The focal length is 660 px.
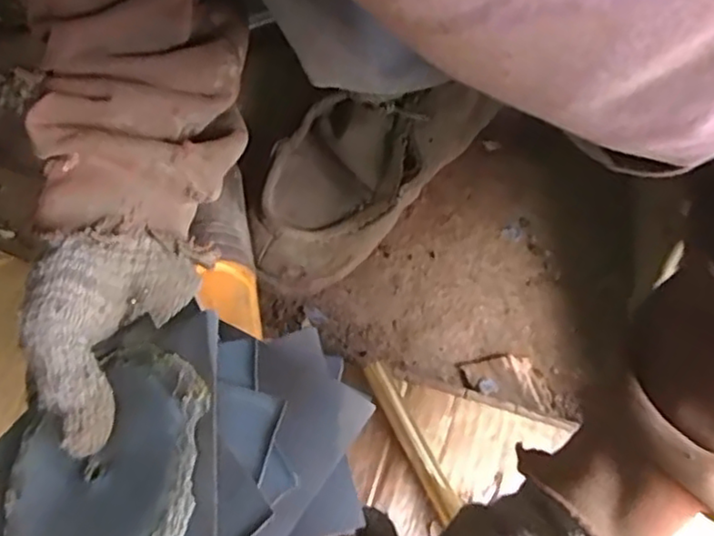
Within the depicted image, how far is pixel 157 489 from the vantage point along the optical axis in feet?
0.892

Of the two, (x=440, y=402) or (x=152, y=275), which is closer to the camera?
(x=152, y=275)

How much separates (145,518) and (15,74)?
46.8 centimetres

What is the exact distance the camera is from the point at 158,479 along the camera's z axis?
0.275m

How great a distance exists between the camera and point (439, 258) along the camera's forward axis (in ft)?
1.809

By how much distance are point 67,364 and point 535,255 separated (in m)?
0.383

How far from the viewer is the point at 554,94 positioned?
16.5 cm

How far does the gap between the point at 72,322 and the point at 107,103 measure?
11.1 centimetres

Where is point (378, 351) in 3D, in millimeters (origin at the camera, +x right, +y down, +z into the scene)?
(17, 65, 512)

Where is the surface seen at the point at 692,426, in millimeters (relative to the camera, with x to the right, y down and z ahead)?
(144, 68, 288)

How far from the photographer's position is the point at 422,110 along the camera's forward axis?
0.488 metres

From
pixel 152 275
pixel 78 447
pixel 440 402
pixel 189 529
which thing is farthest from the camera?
pixel 440 402

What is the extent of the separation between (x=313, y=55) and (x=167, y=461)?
0.219 m

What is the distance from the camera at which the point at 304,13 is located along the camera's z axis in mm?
331

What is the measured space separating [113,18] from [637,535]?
0.347 meters

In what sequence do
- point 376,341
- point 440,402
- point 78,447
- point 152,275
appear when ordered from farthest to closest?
point 376,341, point 440,402, point 152,275, point 78,447

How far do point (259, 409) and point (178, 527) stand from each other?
58 mm

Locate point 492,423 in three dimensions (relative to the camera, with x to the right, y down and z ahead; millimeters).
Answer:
(91, 106, 447)

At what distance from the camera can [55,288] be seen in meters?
0.317

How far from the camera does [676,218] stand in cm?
46.6

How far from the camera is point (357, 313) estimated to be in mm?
526

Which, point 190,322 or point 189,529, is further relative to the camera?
point 190,322

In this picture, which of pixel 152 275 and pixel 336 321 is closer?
pixel 152 275
